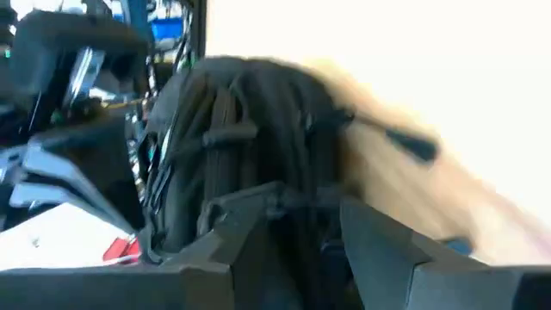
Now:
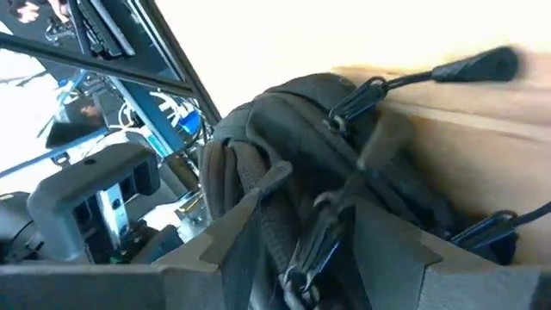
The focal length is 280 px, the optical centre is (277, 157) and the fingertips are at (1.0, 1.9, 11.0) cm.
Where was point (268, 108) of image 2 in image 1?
[261, 76]
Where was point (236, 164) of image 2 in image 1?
[213, 103]
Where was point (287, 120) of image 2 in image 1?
[271, 95]
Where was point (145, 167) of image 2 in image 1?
[134, 57]
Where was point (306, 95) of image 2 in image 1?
[296, 84]
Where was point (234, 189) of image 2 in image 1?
[201, 121]
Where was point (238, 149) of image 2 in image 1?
[220, 93]
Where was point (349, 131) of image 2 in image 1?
[309, 130]
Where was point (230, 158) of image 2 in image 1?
[210, 95]
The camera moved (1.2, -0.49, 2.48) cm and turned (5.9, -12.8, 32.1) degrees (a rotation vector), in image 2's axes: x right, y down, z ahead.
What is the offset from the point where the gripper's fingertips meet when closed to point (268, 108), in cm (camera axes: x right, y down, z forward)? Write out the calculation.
In image 1: (261, 76)
Lens distortion: small
Corrected for the turn = (261, 76) rotated by (-5.9, 12.8, -32.1) degrees = (288, 109)
Parallax in x = 288 - 268 = 20 px
Pixels from centre = 288 - 277 = 11 px
Depth = (focal length * move right - pixels from centre * move ahead) / parallax = (280 * 1.2 - 11 * 2.48) / 20 = (336 - 27.28) / 20 = 308.72 / 20 = 15.4 cm
Right of the camera = (x - centre x) * depth / focal length = (268 - 277) * 15.4 / 280 = -0.5 cm
Down from the camera = (y - centre y) * depth / focal length = (108 - 157) * 15.4 / 280 = -2.7 cm
From the fingertips = (right, down, depth) - fingertips = (-0.5, -2.7, 15.4) - (1.0, 1.9, 11.0) = (-1.5, -4.6, 4.4) cm
If I closed now, would that point be between the fingertips? no
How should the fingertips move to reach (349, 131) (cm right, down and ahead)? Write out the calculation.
In image 1: (309, 130)
Lens distortion: small, but there's too little parallax to triangulate reliably
Estimated depth: about 14.5 cm
Right of the camera = (x - centre x) * depth / focal length = (349 - 277) * 14.5 / 280 = 3.7 cm
Down from the camera = (y - centre y) * depth / focal length = (131 - 157) * 14.5 / 280 = -1.3 cm
From the fingertips = (right, down, depth) - fingertips = (3.7, -1.3, 14.5) - (1.0, 1.9, 11.0) = (2.7, -3.2, 3.5) cm
If I closed now, would that point be between the fingertips? no
